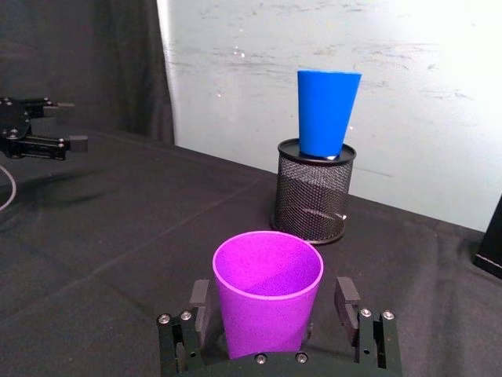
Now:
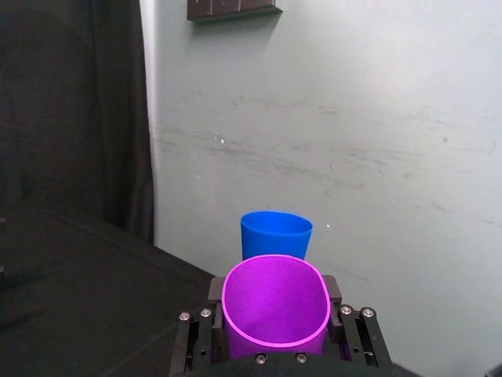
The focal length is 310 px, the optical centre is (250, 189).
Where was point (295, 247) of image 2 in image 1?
[351, 86]
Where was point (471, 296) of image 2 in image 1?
[486, 177]
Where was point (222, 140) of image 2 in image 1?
[242, 54]
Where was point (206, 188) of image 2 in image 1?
[228, 106]
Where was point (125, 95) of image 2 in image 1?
[139, 13]
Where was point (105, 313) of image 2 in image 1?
[167, 190]
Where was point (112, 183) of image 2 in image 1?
[135, 107]
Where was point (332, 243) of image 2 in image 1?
[354, 144]
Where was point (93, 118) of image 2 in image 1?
[111, 39]
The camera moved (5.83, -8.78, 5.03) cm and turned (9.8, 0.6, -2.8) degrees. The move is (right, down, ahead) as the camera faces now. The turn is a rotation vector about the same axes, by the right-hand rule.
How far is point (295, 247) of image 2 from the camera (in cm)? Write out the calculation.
In image 1: (351, 86)
Lens distortion: small
With the camera's turn undone = (351, 86) rotated by (-9.8, -0.6, 2.8) degrees = (347, 147)
Parallax in y = 147 - 247 = -100 px
Pixels from centre = 147 - 189 = -42 px
Depth = (focal length * move down - pixels from centre * move ahead) / parallax = (310 * (-8.78) - (-42) * 5.03) / (-100) = (-2721.8 - (-211.26)) / (-100) = -2510.54 / (-100) = 25.1 cm
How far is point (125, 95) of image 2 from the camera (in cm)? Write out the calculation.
In image 1: (139, 13)
Lens distortion: small
With the camera's turn undone = (139, 13) rotated by (-9.8, -0.6, 2.8) degrees = (151, 72)
Parallax in x = 151 - 125 = 26 px
Pixels from centre = 151 - 250 = -99 px
Depth = (focal length * move right - pixels from centre * move ahead) / parallax = (310 * 5.83 - (-99) * 5.03) / 26 = (1807.3 - (-497.97)) / 26 = 2305.27 / 26 = 88.7 cm
